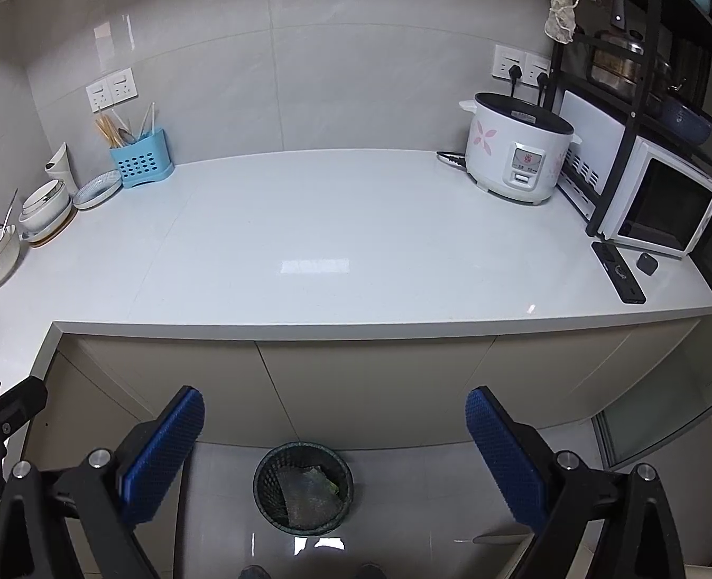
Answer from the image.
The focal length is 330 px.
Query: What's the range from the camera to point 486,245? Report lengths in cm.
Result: Point 486,245 sits about 55.1cm away.
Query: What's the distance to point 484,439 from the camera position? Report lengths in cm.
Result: I'd estimate 9.5cm.
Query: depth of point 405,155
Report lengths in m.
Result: It's about 0.783m away.
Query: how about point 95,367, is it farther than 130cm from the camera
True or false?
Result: false
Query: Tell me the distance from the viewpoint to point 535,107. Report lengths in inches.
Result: Roughly 25.1in.
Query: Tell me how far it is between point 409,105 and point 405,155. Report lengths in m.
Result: approx 0.134m
